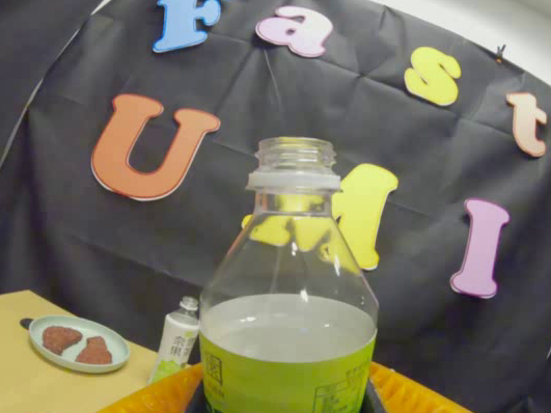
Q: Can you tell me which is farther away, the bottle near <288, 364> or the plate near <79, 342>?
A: the plate
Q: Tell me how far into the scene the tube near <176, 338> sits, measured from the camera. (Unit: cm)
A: 47.9 cm
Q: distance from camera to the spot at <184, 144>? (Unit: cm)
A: 81.8 cm
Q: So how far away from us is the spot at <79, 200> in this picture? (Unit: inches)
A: 29.8 in
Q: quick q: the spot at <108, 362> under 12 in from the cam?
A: no
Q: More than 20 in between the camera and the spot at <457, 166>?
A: yes
